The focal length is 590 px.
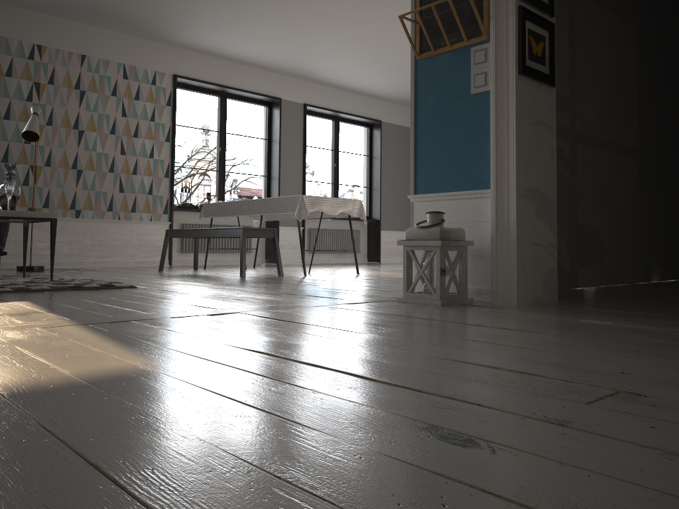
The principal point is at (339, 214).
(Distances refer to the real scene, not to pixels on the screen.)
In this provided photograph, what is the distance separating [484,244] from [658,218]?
3.22m

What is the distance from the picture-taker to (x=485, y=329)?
6.85 feet

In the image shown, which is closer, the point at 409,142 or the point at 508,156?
the point at 508,156

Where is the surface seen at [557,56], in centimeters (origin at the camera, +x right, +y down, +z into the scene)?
(157, -114, 422)

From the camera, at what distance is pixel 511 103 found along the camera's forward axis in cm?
299

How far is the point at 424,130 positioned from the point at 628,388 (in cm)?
240

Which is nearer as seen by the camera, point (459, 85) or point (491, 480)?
point (491, 480)

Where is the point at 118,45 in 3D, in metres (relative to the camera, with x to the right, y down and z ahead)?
(-2.84, -2.18, 7.55)

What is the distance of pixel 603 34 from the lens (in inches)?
188

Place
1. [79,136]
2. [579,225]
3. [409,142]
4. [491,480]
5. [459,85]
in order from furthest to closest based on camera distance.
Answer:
[409,142]
[79,136]
[579,225]
[459,85]
[491,480]

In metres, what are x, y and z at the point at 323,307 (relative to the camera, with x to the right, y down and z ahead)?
(-0.07, 0.44, 2.78)

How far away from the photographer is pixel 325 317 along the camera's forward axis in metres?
2.37

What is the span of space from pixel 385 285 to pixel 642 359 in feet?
9.36

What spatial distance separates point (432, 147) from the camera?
340cm

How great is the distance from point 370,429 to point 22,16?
7.43 m

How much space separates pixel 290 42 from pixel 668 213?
16.3 ft

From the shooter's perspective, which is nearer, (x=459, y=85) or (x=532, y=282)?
(x=532, y=282)

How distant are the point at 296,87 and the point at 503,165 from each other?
6936 millimetres

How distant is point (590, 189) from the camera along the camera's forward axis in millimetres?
4507

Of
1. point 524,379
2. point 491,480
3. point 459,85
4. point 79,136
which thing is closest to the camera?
point 491,480

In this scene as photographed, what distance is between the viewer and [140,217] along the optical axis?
767 cm

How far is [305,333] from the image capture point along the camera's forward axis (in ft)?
6.35

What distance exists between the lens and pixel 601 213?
4.63 meters
